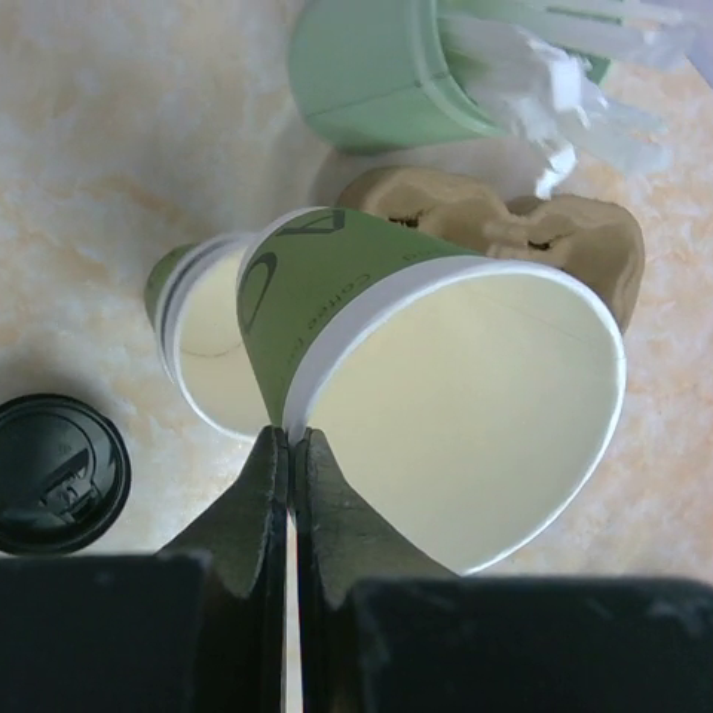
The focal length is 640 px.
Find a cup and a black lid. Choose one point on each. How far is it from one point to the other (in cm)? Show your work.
Cup: pixel (430, 349), depth ≈ 19.5 cm
Black lid: pixel (40, 482), depth ≈ 36.7 cm
Offset in the image plane ≈ 20.1 cm
Depth offset = 36.7 - 19.5 = 17.2 cm
Total distance = √(offset in the image plane² + depth offset²) = √(20.1² + 17.2²) = 26.5 cm
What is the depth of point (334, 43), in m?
0.354
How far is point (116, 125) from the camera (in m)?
0.365
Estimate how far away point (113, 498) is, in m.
0.375
